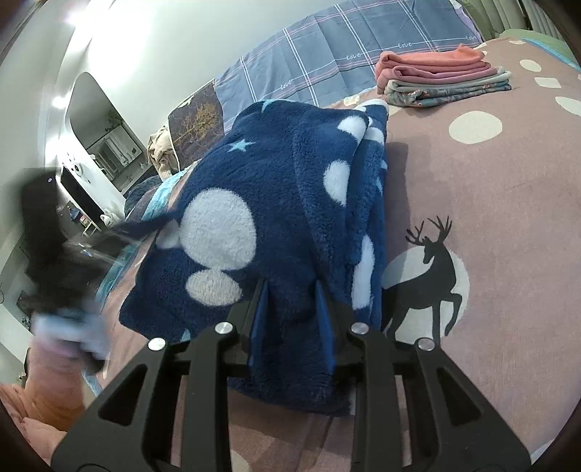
farther from camera (point (118, 152) vs point (377, 295)): point (118, 152)
farther from camera (point (317, 303) vs point (204, 134)): point (204, 134)
farther from camera (point (260, 232) vs point (159, 75)): point (159, 75)
